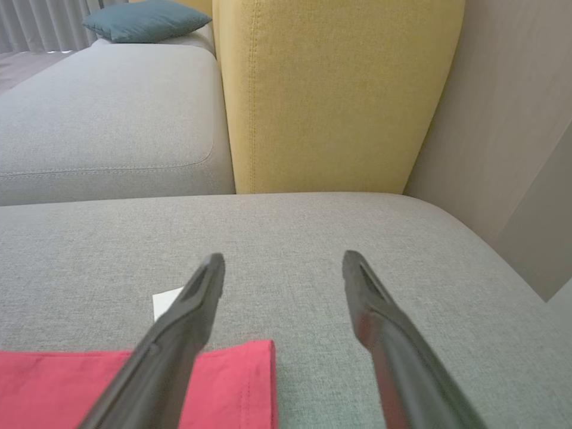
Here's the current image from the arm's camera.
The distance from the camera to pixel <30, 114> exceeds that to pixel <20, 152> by 8.2 centimetres.
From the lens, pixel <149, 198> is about 36.5 centimetres away.
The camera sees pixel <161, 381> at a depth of 6.1 centimetres.
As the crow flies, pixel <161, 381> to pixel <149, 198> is 34.1 centimetres.
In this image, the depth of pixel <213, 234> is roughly 28.9 centimetres.
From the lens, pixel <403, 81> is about 41.0 centimetres away.
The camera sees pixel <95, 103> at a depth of 59.3 centimetres.
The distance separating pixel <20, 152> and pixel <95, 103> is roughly 18.9 centimetres.
